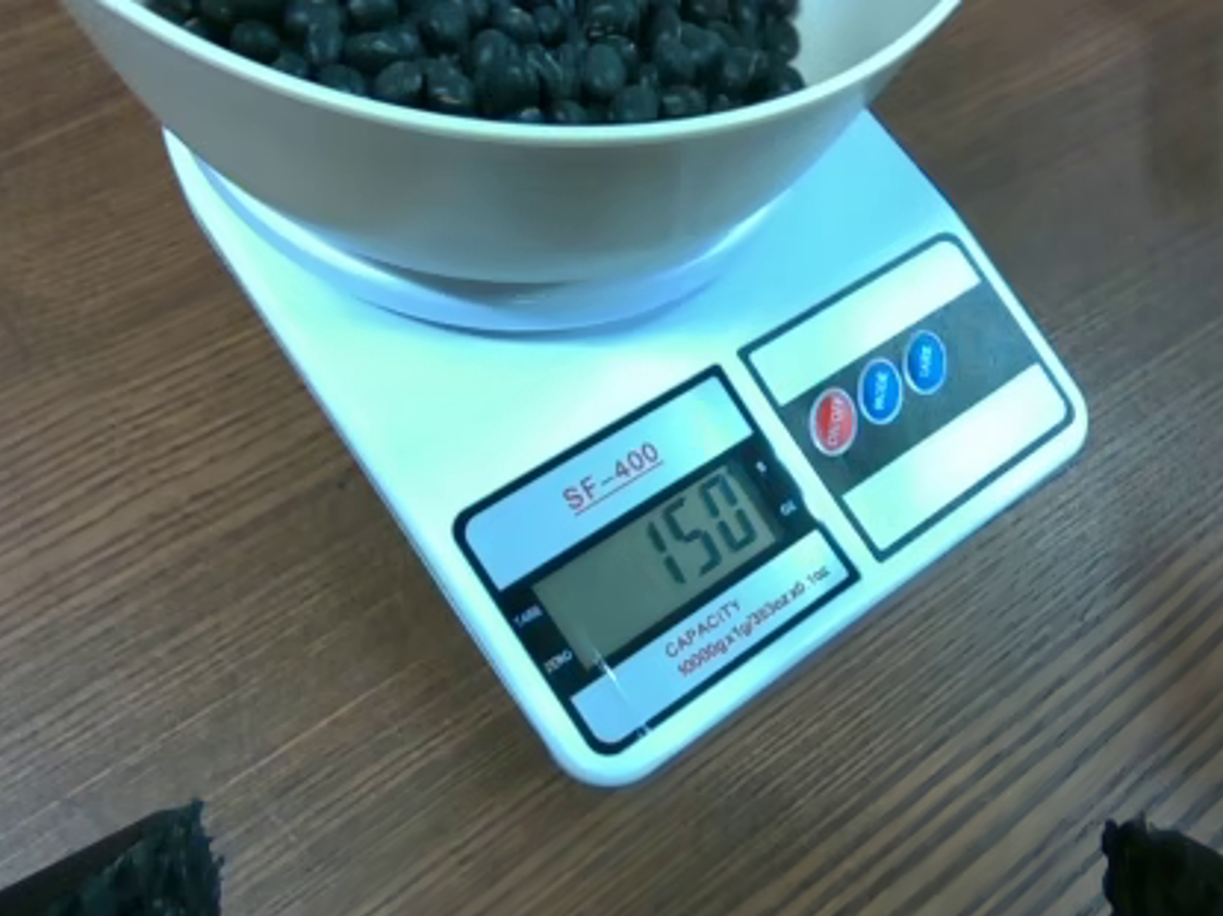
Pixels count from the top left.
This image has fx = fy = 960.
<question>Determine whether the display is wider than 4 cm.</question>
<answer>Nope.</answer>
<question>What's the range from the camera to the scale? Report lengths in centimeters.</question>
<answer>20.2</answer>
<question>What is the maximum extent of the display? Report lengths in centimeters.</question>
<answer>5.0</answer>
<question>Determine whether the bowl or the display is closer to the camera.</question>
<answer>bowl</answer>
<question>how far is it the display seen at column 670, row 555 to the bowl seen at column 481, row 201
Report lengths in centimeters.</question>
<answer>8.4</answer>
